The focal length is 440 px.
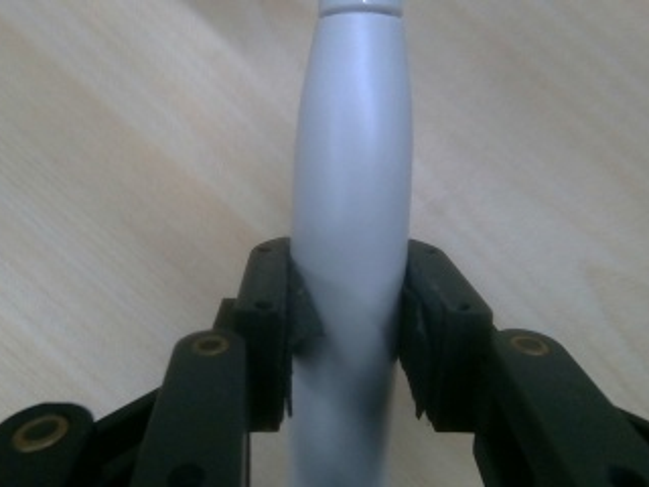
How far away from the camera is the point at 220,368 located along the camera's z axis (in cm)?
6.4

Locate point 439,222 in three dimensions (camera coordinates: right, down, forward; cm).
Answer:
(4.0, -0.7, 15.6)

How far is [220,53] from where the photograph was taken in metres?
0.154

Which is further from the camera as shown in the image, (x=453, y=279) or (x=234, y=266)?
(x=234, y=266)

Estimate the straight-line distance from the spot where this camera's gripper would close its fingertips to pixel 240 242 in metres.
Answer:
0.054

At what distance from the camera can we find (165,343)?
15.6 cm

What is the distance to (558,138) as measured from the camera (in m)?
0.156

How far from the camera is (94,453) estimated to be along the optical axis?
0.057 m

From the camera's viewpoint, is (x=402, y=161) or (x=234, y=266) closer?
(x=402, y=161)

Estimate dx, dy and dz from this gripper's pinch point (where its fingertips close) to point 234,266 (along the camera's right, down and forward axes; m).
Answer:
(-0.035, 0.002, 0.043)

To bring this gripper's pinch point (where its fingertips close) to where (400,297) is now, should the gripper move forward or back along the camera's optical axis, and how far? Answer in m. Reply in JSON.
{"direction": "back", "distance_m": 0.019}

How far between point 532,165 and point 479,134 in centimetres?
2.1

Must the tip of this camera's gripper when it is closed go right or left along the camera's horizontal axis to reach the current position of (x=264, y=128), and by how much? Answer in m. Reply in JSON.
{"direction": "left", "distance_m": 0.024}

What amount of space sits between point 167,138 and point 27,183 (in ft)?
0.178

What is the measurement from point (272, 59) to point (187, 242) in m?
0.071

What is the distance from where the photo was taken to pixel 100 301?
15.5 cm

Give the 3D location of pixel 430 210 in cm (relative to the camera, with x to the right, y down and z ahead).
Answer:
(3.7, -1.2, 15.6)

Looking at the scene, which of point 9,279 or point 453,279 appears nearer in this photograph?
point 453,279

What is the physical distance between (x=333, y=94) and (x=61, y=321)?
0.439ft

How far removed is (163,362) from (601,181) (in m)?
0.166

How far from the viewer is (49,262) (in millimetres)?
155

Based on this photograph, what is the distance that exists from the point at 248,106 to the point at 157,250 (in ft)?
0.199

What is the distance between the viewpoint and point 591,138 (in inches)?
6.13

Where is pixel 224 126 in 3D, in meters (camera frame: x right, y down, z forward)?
(-0.036, -0.041, 0.154)

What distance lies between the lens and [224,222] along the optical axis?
15.5 cm
